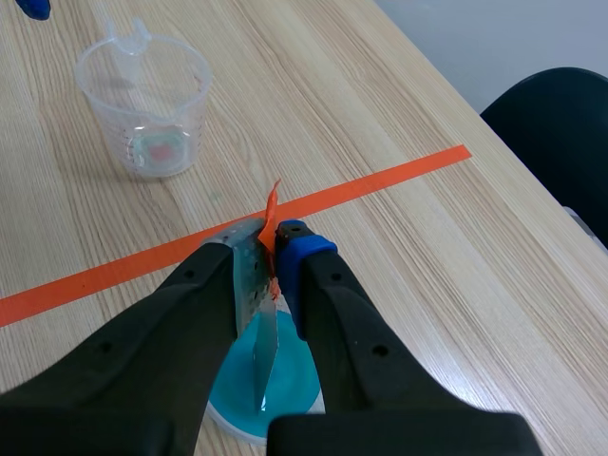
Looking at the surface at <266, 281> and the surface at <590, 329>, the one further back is the surface at <590, 329>.
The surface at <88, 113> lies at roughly 35.1 centimetres from the camera.
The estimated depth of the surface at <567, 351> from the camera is 34.2 centimetres.
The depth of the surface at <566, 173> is 49.3 centimetres.
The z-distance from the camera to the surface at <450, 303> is 33.8 centimetres.
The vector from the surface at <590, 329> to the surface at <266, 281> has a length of 38.1 centimetres.
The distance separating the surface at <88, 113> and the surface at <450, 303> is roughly 38.3 centimetres.
